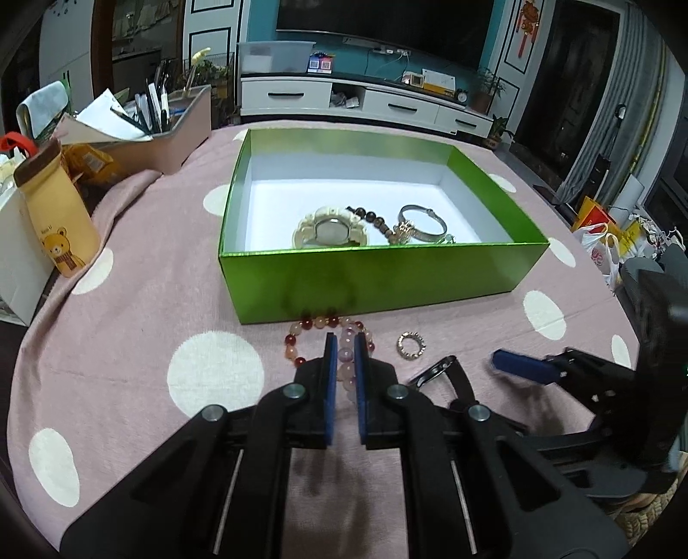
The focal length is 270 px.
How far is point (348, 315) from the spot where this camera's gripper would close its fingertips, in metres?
0.072

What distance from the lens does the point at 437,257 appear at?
0.550ft

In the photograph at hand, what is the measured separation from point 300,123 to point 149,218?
0.340m

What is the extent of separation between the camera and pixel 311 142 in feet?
0.928

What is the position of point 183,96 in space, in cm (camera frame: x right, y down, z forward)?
(-26.6, -29.3, 30.4)

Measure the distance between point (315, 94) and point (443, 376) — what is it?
5.952 ft

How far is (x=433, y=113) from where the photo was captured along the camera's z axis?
1.685 metres

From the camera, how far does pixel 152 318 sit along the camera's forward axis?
0.169 m

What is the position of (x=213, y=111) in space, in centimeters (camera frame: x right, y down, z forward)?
(-78.3, -97.2, 123.2)

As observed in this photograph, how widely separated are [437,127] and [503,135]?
1076mm

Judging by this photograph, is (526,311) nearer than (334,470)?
No

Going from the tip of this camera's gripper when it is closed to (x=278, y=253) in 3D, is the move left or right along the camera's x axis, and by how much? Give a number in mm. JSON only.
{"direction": "left", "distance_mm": 34}

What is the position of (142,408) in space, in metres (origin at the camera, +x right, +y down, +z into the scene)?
(-0.138, 0.093, 0.123)

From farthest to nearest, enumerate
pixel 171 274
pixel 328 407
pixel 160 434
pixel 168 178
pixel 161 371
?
pixel 168 178 → pixel 171 274 → pixel 161 371 → pixel 160 434 → pixel 328 407

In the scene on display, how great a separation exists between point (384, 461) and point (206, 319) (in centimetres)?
16.1

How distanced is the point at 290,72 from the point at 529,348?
184.7 centimetres

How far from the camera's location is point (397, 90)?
1.515m

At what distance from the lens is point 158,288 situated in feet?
0.616

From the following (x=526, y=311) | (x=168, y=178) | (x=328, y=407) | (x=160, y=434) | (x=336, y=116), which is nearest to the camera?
(x=328, y=407)

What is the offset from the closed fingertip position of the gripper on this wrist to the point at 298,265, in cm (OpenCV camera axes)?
(-2.5, -3.9, 1.5)

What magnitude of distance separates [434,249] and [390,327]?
0.074 meters

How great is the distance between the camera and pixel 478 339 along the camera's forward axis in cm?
20.4

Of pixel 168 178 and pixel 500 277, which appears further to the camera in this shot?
pixel 168 178

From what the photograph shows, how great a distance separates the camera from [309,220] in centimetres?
22.2

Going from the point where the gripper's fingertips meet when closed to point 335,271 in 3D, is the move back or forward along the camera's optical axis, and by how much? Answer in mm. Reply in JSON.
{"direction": "forward", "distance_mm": 26}

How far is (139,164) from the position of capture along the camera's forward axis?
272 mm

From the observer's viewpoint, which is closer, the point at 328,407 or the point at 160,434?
the point at 328,407
